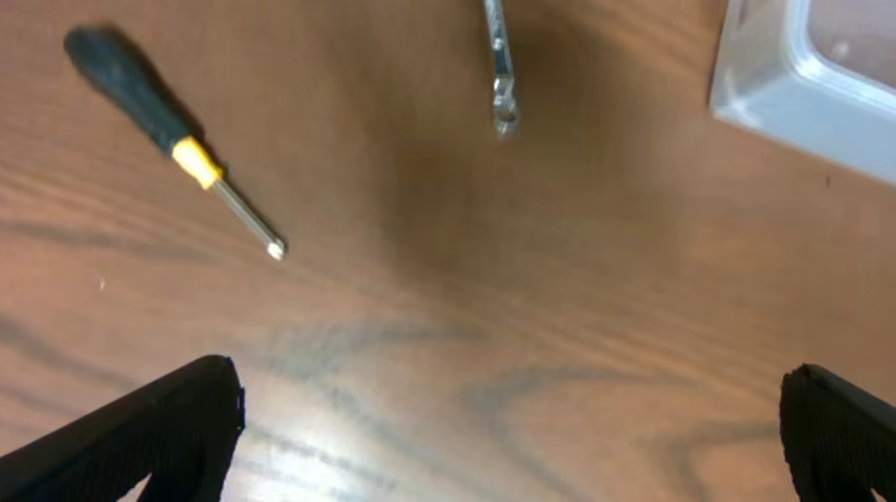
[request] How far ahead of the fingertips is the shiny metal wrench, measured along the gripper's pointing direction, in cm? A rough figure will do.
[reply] ~23cm
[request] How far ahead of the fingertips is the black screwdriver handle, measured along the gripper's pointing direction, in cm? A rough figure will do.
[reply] ~20cm
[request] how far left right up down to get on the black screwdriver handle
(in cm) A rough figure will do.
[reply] Left: 19cm and up: 1cm
